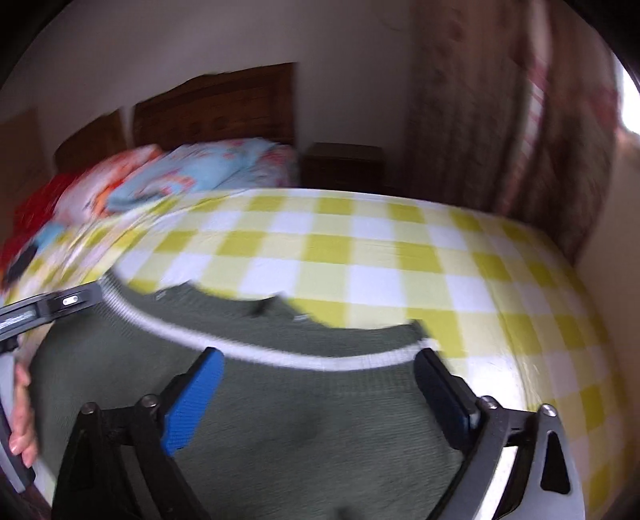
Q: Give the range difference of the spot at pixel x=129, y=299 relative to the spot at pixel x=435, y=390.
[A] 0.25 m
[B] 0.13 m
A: B
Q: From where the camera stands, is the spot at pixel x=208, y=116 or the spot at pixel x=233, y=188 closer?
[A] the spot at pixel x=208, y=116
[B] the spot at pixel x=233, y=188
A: B
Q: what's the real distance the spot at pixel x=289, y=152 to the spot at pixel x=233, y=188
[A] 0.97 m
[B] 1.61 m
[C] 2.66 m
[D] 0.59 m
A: D
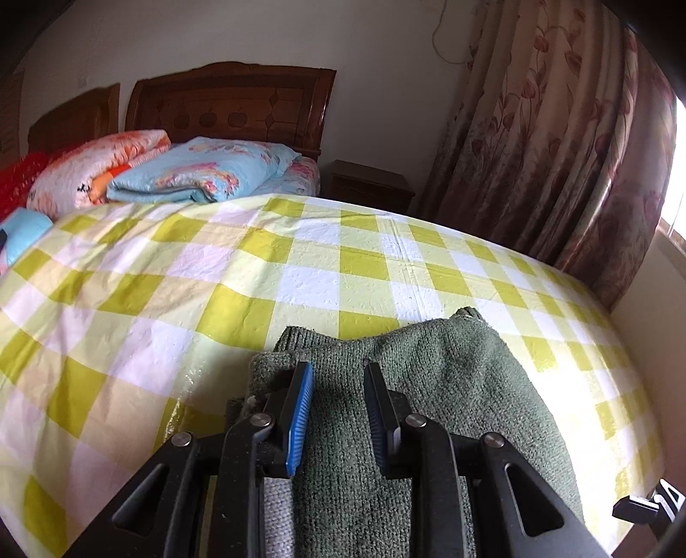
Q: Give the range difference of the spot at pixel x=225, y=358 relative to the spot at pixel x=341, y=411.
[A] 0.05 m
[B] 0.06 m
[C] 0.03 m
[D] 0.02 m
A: B
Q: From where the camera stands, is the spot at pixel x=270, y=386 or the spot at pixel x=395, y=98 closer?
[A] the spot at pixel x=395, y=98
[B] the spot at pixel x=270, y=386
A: B
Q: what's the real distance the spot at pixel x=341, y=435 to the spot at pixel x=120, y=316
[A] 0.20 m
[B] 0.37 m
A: A
